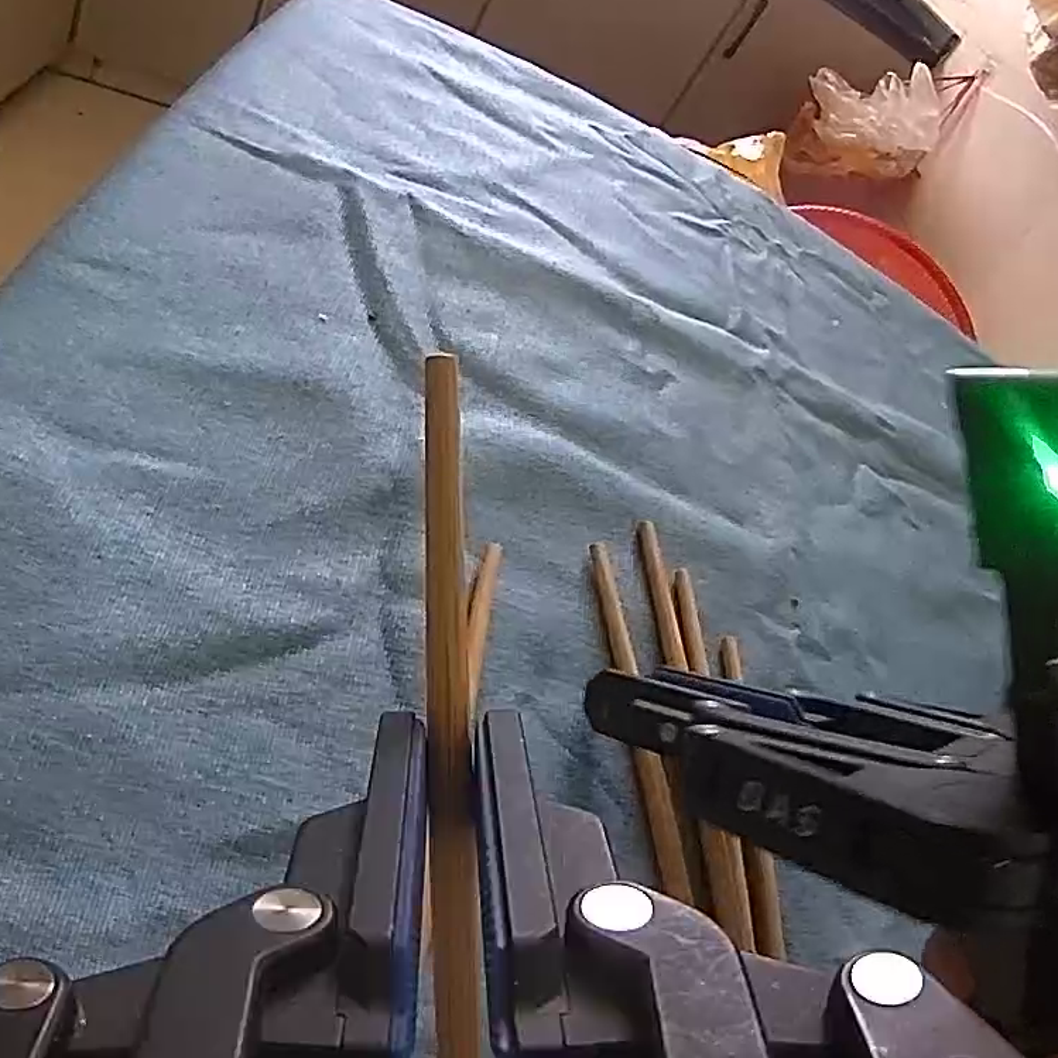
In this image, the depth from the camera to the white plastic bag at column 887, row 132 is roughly 1.079 metres.
